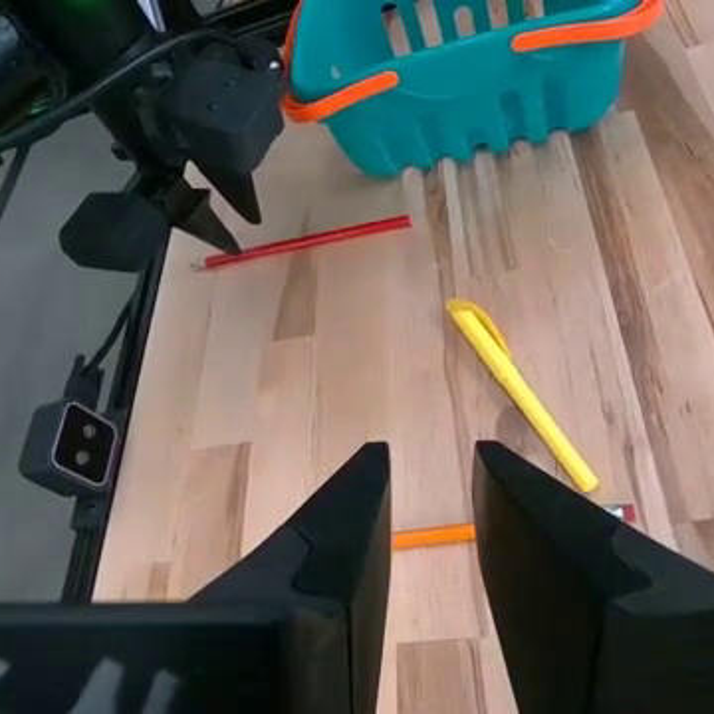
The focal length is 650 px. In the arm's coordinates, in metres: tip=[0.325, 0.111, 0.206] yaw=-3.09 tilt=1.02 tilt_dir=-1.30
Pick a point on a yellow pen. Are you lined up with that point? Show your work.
Yellow pen: at (518, 393)
Going straight down, the gripper lands at: (571, 677)
Gap right in the image ≈ -0.004 m
Gap up in the image ≈ 0.134 m
Image right, in the arm's axes = (cos(yaw), sin(yaw)) = (cos(-3.09), sin(-3.09)) = (-0.999, -0.052)
Image up, in the arm's axes = (-sin(yaw), cos(yaw)) = (0.052, -0.999)
Move = gap right × image right + gap up × image up = -0.004 × (-0.999, -0.052) + 0.134 × (0.052, -0.999) = (0.011, -0.134) m
New position = tip + move = (0.325, 0.111) + (0.011, -0.134) = (0.336, -0.023) m
Length of the move = √(0.011² + (-0.134)²) = 0.134 m
Lined up (within 0.02 m)? 0.134 ≥ 0.02, so no
